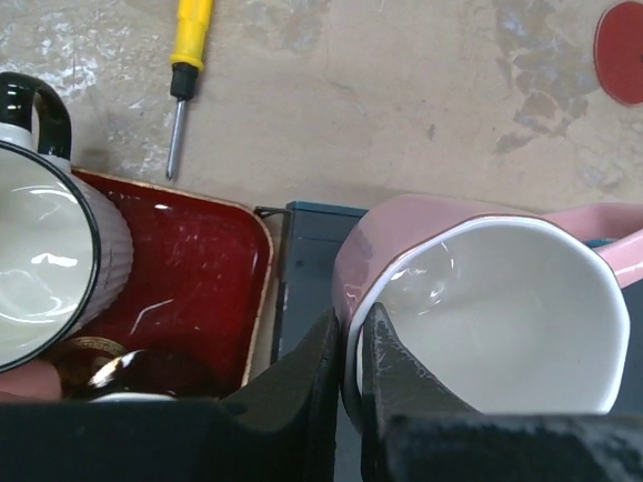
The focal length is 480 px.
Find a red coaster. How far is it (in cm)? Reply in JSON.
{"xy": [632, 37], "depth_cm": 39.1}
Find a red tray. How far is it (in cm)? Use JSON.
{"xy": [187, 304], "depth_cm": 28.6}
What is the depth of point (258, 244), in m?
0.294
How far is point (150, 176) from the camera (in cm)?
28.2
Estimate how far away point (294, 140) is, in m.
0.308
